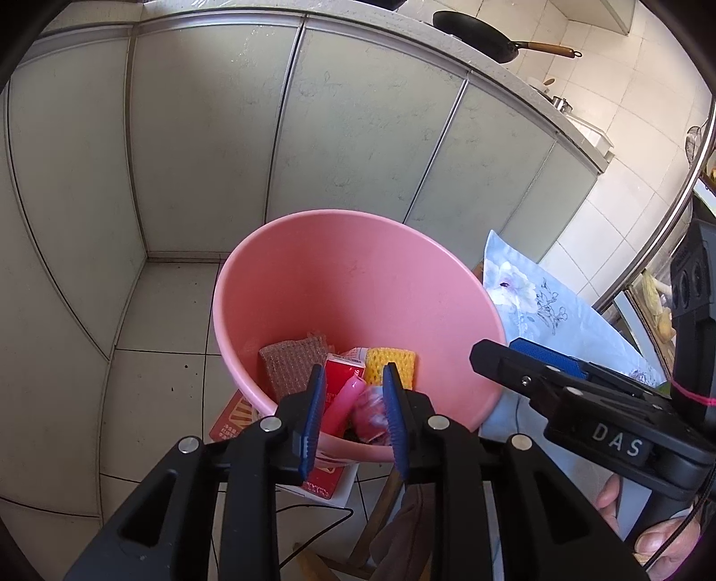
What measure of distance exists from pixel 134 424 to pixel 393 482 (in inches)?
23.58

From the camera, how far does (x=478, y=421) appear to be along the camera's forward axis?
149mm

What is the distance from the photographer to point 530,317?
0.795ft

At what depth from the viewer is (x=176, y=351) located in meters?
0.57

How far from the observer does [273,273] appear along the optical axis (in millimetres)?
247

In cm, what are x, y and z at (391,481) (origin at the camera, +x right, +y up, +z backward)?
(7.9, -39.2, -51.7)

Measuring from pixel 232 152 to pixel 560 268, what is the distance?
4.207ft

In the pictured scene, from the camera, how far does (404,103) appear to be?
1.659 feet

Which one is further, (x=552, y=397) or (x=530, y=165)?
(x=530, y=165)

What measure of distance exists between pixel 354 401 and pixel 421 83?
2.121 ft

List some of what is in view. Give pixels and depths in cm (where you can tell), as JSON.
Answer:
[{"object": "pink tube", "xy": [342, 402], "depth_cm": 24.9}, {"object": "blurred red-and-white wrapper", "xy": [369, 414], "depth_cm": 24.3}, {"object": "red carton", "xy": [342, 373], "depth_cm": 27.0}, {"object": "yellow foam net", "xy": [389, 362]}, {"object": "pink bucket", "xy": [358, 277], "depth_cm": 31.2}]

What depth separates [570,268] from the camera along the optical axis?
91.8cm

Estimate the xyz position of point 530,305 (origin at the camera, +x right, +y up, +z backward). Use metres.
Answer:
(0.192, -0.002, -0.261)

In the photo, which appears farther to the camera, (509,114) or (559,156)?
(559,156)

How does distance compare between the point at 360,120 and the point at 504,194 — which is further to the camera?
the point at 504,194

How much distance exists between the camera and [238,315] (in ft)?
0.60

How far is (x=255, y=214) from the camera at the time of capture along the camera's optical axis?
0.67 metres

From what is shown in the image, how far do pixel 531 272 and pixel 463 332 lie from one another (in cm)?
15.6
